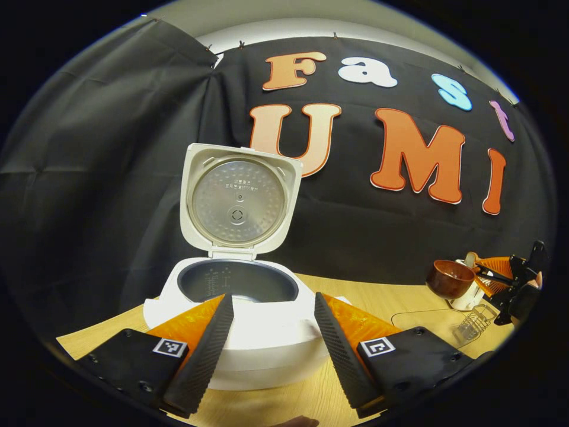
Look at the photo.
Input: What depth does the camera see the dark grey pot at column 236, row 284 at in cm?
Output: 38.9
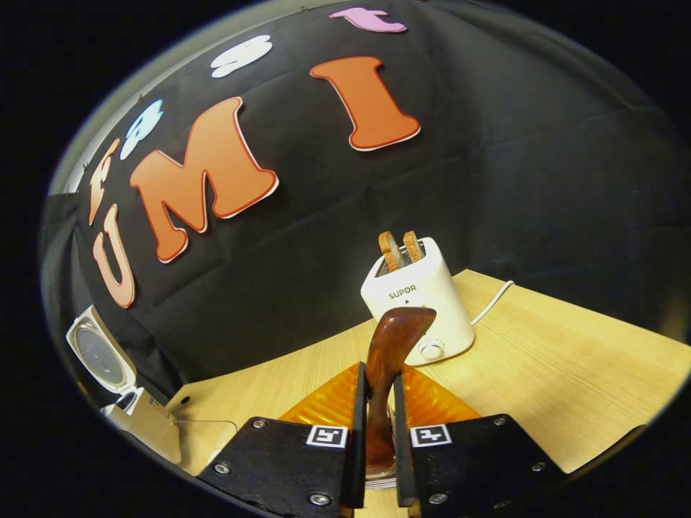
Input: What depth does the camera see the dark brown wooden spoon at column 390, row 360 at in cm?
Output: 11.0
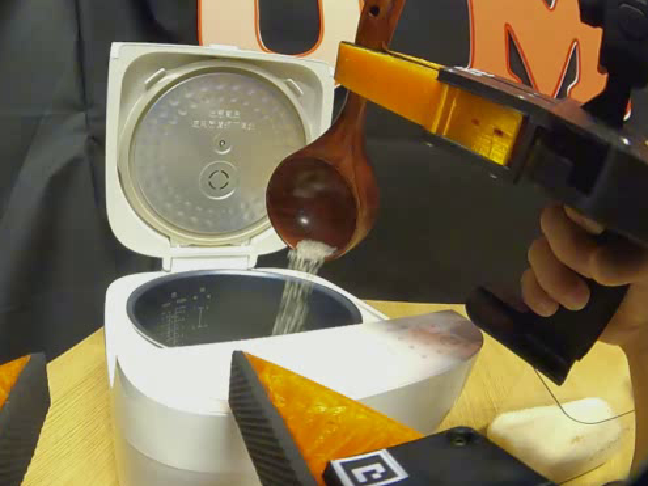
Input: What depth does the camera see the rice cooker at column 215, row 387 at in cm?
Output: 17.4
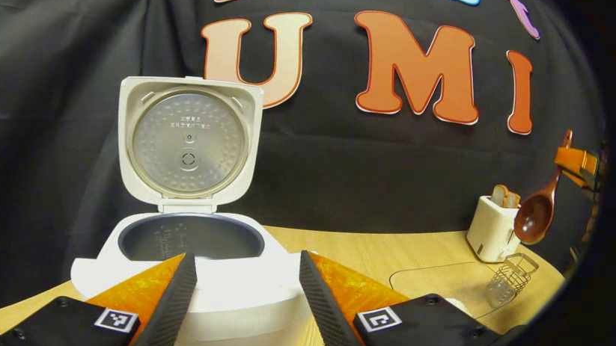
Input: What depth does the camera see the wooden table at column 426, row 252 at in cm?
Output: 59.7
